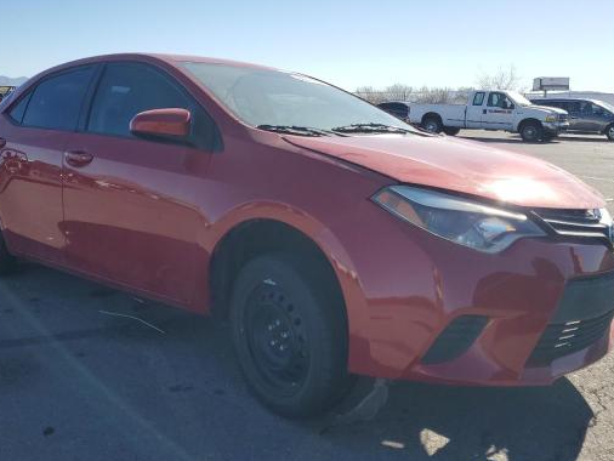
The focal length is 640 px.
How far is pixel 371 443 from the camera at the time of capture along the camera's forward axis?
2701mm

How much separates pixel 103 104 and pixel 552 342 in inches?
110

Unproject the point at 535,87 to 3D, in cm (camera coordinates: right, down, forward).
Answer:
(2167, -1352, 6056)

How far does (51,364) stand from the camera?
133 inches

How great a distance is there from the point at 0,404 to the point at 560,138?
94.1ft

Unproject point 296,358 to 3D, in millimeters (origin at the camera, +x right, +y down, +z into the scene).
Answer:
(-46, 564, 2806)

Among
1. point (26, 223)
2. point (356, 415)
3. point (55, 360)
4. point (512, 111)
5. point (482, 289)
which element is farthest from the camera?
point (512, 111)

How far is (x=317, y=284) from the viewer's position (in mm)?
2667

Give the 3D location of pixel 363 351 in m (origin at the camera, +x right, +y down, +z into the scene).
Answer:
(0.22, 0.48, 2.53)

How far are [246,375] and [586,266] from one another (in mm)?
1576

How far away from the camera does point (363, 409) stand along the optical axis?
2875 millimetres

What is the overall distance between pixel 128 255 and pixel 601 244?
2.33 m

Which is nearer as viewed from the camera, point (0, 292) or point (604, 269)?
point (604, 269)

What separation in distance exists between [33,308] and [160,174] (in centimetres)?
167

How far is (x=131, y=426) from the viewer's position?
9.08ft

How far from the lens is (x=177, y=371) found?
10.9 feet

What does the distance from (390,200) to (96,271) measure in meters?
2.03

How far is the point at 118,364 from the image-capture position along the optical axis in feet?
11.1

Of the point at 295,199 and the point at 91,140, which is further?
the point at 91,140

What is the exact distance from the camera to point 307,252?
2776 mm

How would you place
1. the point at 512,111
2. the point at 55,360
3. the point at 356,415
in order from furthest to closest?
the point at 512,111
the point at 55,360
the point at 356,415

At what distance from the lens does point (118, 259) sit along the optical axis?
3510 millimetres

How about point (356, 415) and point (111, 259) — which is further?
point (111, 259)
